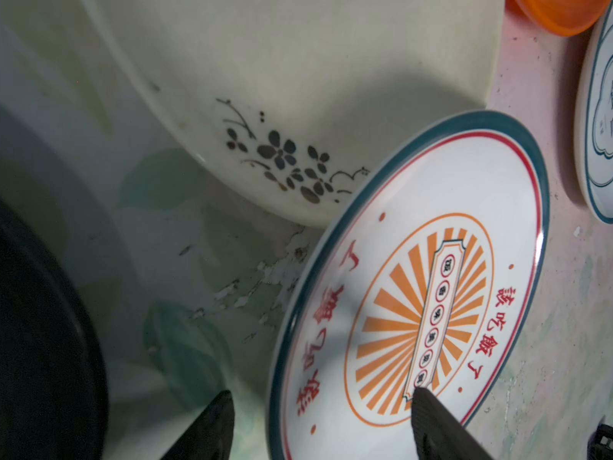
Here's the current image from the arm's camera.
[request] Tapping the black plate at x=24, y=319 on its left edge sends it which way, away from the centre or toward the centre of the image?
[reply] Toward the centre.
[request] If I push the black plate at x=24, y=319 from its left side, will it move away from the centre or toward the centre of the photo?
[reply] Toward the centre.
